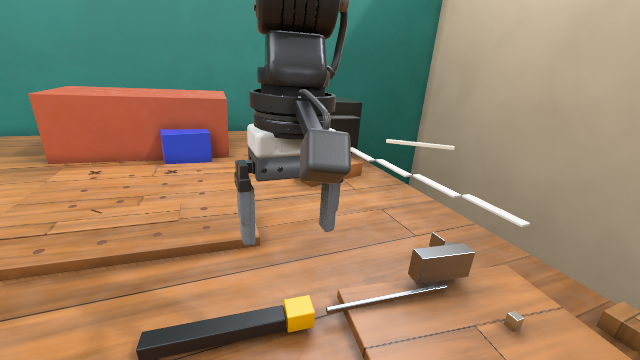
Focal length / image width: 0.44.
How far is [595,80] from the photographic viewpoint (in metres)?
1.16

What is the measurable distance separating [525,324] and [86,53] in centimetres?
167.9

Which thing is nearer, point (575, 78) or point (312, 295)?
point (312, 295)

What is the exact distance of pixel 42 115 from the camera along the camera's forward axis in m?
0.90

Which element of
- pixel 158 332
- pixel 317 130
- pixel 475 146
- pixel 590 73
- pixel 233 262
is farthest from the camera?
pixel 475 146

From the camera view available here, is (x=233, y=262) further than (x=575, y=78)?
No

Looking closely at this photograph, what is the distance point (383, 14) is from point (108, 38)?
137.3 centimetres

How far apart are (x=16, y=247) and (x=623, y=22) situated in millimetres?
1856

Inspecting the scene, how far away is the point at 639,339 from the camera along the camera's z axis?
1.345 ft

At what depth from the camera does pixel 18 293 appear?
445 mm

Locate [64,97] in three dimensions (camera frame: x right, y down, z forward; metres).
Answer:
(-0.781, -0.252, 0.899)

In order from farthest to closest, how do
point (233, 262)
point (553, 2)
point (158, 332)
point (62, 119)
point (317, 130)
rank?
1. point (553, 2)
2. point (62, 119)
3. point (233, 262)
4. point (158, 332)
5. point (317, 130)

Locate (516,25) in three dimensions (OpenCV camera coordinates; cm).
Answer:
(94.2, -74.1, 140.9)

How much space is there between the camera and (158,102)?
3.233 ft

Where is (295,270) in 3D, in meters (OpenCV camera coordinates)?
(-0.045, 0.165, 0.534)

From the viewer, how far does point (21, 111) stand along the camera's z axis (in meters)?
1.21

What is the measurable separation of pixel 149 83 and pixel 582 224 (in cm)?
199.7

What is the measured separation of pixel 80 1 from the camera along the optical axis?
116.7 cm

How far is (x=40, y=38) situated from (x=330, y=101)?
1536 millimetres

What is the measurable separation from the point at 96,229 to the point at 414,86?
6.113ft

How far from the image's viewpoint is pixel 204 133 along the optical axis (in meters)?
1.02

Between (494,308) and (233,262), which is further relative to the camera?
(233,262)

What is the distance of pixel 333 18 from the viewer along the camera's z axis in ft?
0.67
